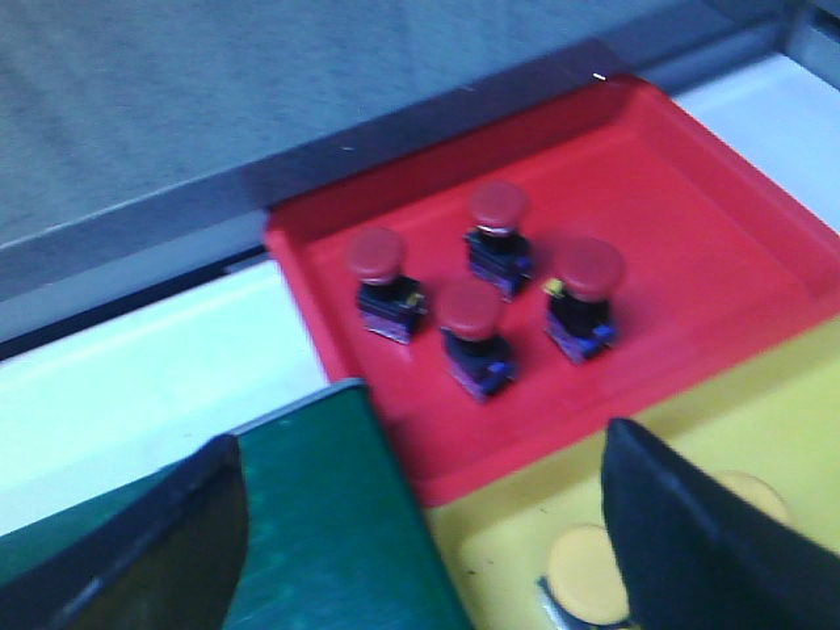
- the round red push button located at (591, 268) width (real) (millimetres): 35
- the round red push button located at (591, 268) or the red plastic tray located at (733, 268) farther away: red plastic tray
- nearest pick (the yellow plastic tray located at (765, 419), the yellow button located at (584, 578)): yellow button
